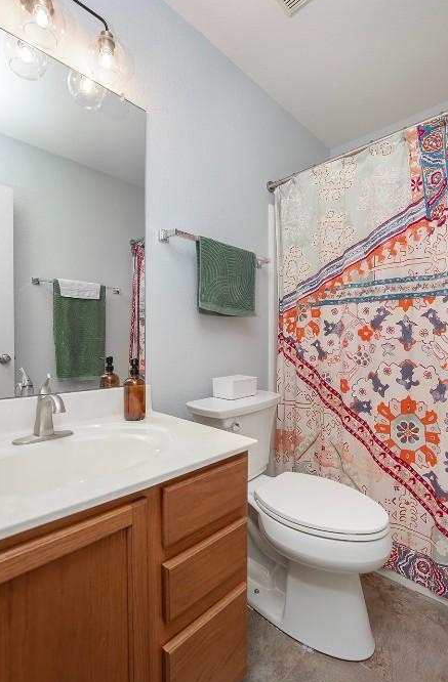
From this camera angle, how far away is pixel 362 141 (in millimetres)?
2242

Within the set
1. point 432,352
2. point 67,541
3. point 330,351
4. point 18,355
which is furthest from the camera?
point 330,351

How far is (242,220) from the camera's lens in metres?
1.75

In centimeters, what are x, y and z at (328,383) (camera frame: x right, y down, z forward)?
(52, 21, 168)

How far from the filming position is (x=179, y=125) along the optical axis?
145 cm

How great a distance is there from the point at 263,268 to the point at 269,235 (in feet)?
0.64

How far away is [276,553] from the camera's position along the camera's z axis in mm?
1346

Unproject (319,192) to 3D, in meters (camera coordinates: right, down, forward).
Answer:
(0.48, -0.75, 1.74)

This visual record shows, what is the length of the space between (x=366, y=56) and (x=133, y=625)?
2.31 metres

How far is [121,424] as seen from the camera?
3.52ft

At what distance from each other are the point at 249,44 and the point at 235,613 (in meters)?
2.17

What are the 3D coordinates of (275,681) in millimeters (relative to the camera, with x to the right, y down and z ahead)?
(159, 1064, 1030)

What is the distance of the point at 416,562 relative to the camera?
1423mm

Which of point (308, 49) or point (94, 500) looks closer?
point (94, 500)

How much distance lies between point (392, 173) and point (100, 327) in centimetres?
138

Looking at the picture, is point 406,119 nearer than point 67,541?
No

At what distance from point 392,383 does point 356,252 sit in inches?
24.6

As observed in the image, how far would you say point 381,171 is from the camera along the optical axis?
1537mm

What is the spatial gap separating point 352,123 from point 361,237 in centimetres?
101

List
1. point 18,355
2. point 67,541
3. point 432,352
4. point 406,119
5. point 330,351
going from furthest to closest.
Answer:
point 406,119 > point 330,351 > point 432,352 > point 18,355 > point 67,541

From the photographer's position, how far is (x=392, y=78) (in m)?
1.78

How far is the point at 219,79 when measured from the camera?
162 cm
